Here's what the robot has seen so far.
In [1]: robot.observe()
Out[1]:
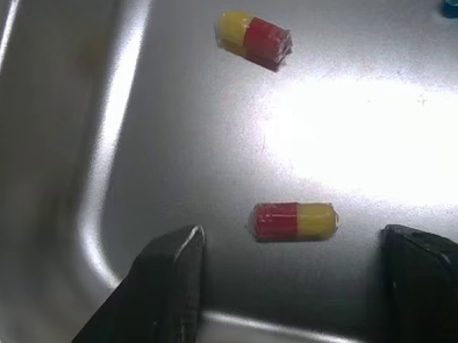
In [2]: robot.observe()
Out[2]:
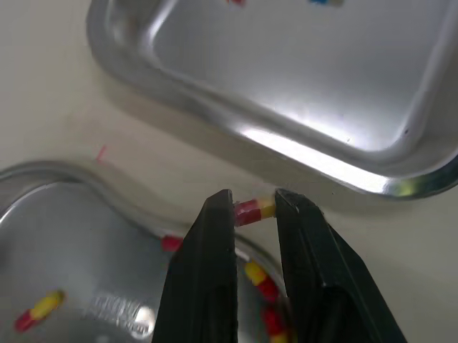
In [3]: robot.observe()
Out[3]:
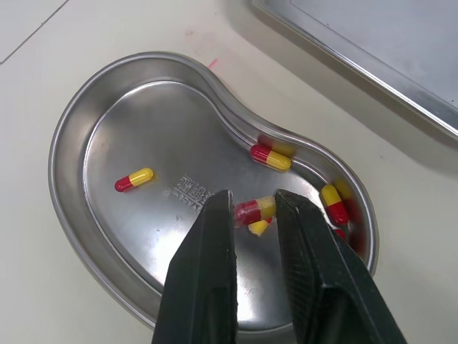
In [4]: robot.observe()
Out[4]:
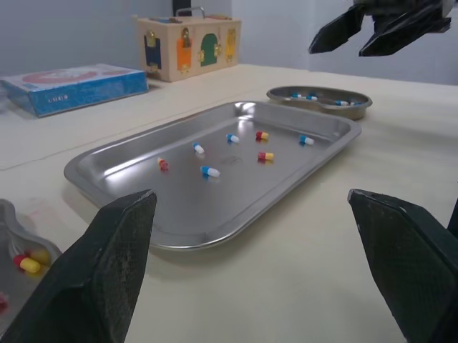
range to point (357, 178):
0.30 m.
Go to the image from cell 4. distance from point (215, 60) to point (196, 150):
0.51 m.
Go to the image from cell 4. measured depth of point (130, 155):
0.34 m.
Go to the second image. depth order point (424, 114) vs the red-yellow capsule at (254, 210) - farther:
Point (424, 114).
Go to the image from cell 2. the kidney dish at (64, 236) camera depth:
0.15 m.
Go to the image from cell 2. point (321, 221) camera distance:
0.07 m.
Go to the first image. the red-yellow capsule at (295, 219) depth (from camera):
0.10 m.
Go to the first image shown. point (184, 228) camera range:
0.10 m.
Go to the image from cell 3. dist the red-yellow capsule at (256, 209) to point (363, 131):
0.08 m.
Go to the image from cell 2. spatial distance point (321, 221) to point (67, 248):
0.13 m.
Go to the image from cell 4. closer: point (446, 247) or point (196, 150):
Point (446, 247).
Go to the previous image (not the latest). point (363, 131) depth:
0.15 m.
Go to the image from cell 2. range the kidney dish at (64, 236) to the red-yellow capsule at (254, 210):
0.11 m.
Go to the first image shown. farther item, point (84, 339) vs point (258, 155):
Point (258, 155).
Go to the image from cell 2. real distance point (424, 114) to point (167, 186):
0.15 m.
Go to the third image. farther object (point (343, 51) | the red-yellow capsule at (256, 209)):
Point (343, 51).
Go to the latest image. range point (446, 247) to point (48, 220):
0.28 m.
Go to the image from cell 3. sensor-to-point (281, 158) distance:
0.15 m.
